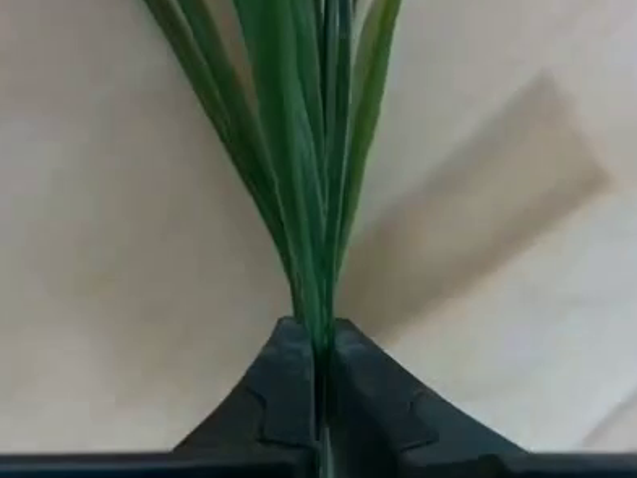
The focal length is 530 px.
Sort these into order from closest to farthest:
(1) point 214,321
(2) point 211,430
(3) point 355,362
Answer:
(2) point 211,430 → (3) point 355,362 → (1) point 214,321

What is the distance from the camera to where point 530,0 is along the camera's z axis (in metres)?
0.112

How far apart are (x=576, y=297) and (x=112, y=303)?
10.6 cm

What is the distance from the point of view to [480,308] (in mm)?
122

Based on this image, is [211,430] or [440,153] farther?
[440,153]

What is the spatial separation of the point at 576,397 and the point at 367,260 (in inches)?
2.71

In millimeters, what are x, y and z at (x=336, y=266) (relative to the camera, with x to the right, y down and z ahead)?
(3, 6, 106)

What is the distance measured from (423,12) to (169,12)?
4.9 cm

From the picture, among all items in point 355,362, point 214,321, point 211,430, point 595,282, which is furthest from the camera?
point 595,282

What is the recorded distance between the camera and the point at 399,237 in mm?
113

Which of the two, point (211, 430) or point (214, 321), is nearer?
point (211, 430)

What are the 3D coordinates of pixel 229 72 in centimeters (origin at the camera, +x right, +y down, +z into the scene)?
(-1.6, -3.0, 9.6)

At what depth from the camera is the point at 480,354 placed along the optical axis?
125mm

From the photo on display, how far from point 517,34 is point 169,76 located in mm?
72

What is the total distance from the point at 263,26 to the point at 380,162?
1.38 inches

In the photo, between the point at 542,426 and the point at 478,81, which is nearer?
the point at 478,81

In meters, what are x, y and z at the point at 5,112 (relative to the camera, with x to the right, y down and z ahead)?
(-0.055, -0.022, 0.088)

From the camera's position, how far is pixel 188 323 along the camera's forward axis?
0.103 metres

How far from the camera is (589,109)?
0.397ft

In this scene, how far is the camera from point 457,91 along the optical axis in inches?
4.38

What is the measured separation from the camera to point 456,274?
119 mm

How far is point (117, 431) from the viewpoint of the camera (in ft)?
0.338

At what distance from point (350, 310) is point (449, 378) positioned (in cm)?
3.1
